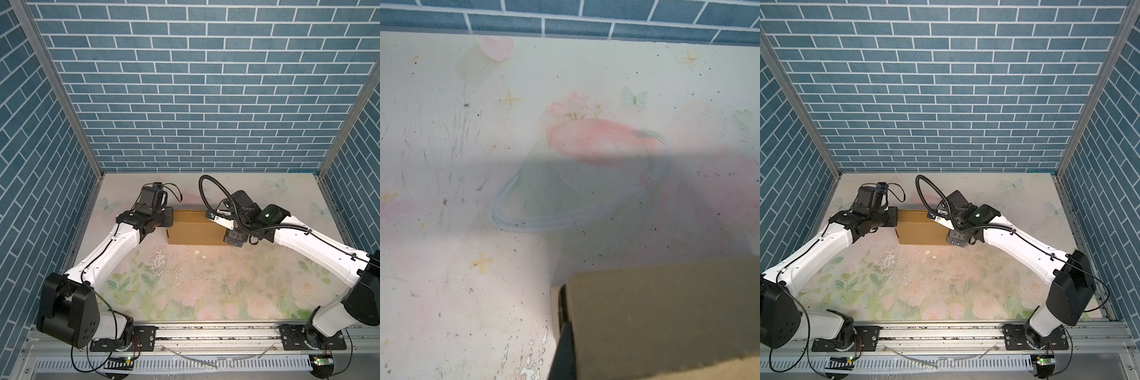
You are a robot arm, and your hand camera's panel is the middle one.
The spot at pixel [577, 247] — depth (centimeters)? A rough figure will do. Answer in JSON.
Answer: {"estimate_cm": 27}
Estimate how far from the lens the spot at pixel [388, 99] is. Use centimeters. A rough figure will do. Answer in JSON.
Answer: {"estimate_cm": 31}
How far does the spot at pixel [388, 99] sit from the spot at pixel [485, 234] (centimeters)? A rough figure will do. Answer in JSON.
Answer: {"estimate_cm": 23}
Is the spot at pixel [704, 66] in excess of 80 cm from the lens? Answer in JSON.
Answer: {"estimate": false}
